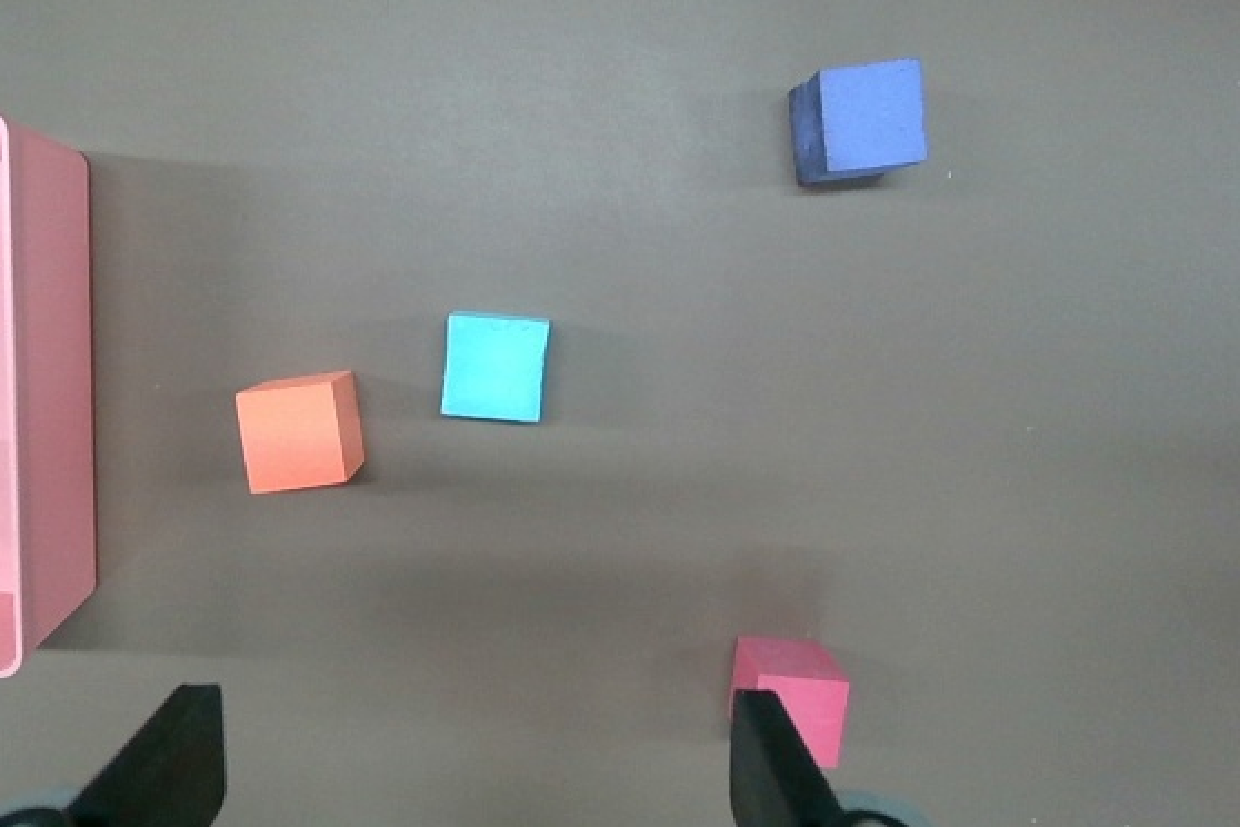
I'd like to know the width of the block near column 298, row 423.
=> 69 mm.
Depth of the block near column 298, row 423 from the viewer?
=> 512 mm.
